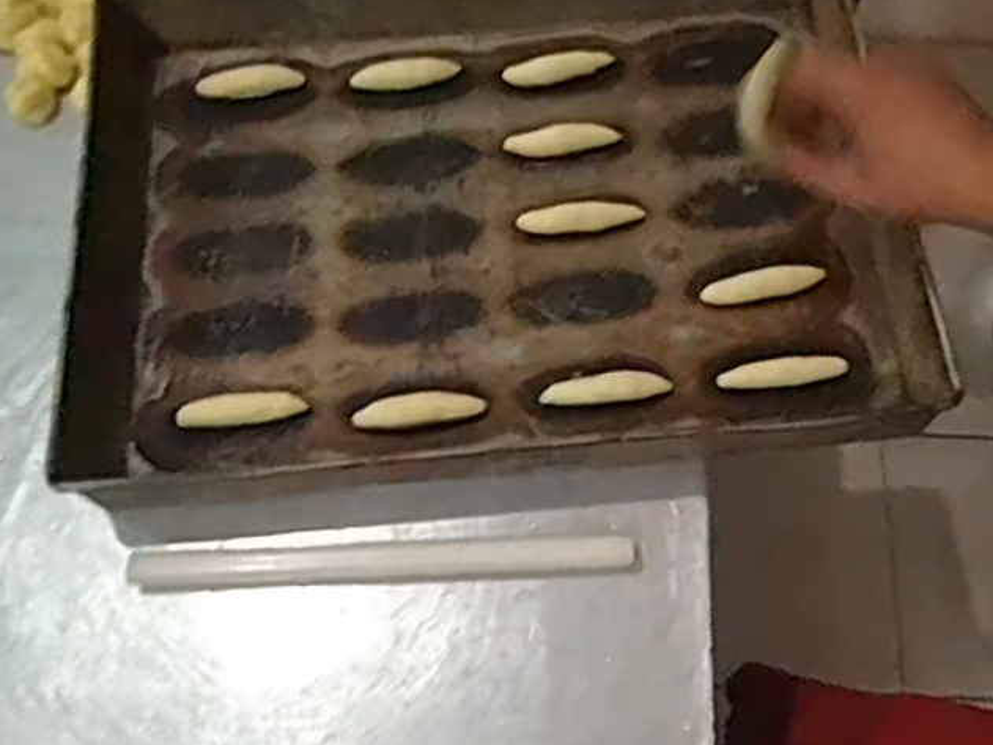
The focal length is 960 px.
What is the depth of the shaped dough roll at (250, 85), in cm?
67.4
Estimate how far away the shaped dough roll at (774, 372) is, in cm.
59.0
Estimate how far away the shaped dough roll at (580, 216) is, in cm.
63.2
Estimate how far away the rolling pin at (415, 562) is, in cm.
55.3
